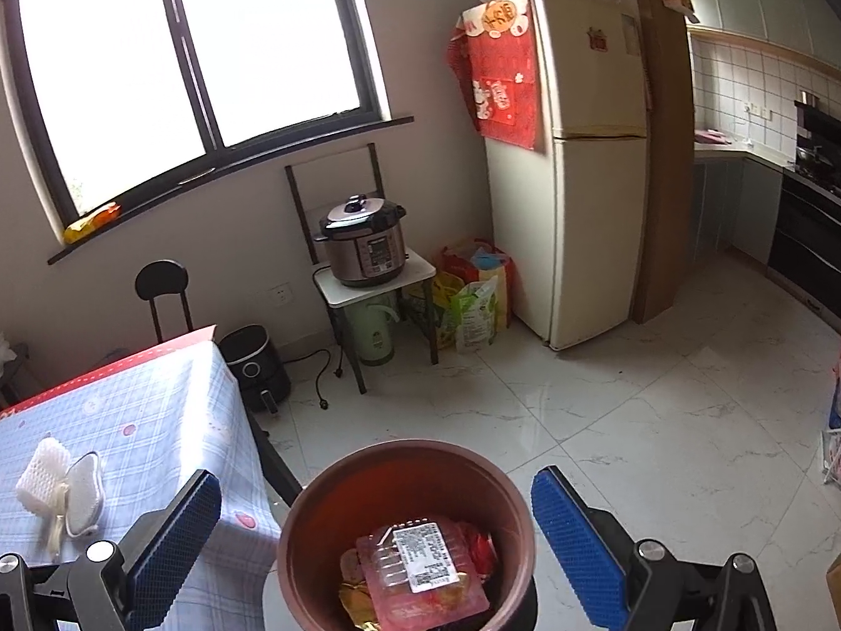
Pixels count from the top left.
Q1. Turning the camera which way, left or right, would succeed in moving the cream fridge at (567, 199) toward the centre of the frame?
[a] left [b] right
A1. b

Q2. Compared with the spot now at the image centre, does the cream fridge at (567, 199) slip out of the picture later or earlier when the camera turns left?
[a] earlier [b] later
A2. a

